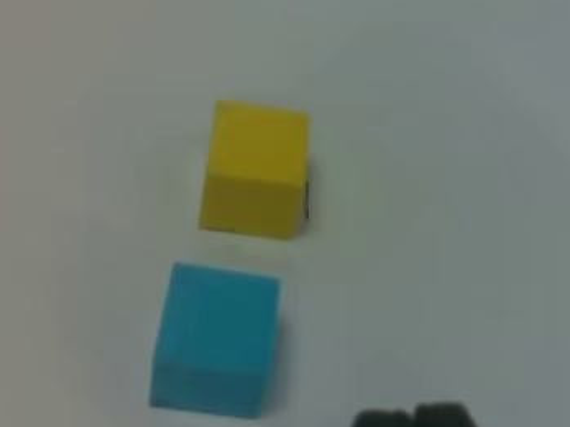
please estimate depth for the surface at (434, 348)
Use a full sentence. Seen from the camera, the surface at (434, 348) lies at a depth of 40.8 cm.
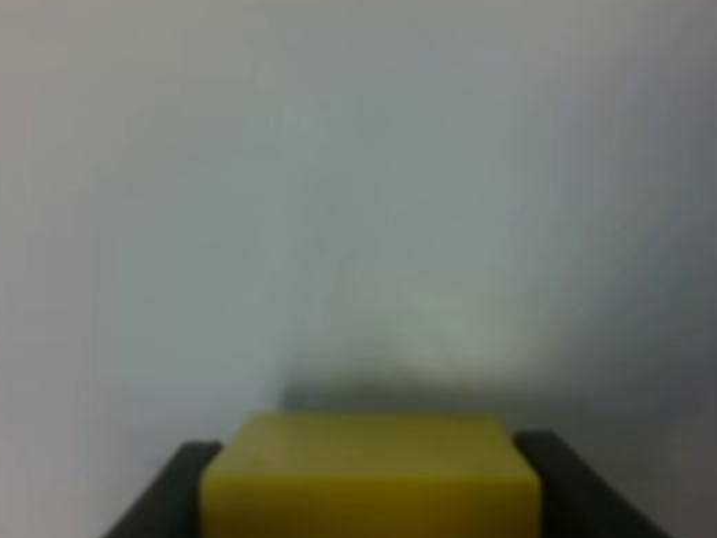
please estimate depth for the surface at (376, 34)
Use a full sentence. Seen from the camera, the surface at (376, 34) lies at a depth of 13.8 cm.
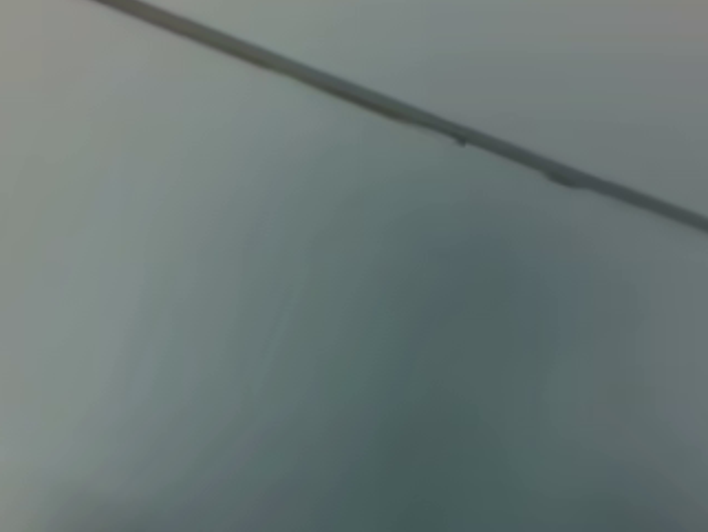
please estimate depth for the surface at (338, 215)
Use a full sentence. Seen from the camera, the surface at (338, 215) lies at a depth of 20.3 cm.
